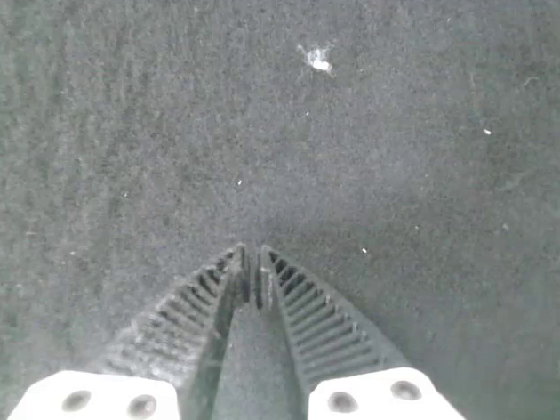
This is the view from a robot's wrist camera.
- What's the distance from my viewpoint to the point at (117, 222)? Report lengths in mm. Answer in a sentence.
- In camera coordinates, the point at (117, 222) has a depth of 134 millimeters.
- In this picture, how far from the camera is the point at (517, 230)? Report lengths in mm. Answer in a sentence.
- From where the picture was taken, the point at (517, 230) is about 137 millimeters away.
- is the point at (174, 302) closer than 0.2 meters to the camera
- yes
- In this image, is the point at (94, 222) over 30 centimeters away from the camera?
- no
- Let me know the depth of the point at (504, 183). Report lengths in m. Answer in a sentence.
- The point at (504, 183) lies at roughly 0.139 meters from the camera.
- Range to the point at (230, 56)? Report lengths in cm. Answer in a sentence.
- The distance between the lens and the point at (230, 56) is 13.7 centimeters.
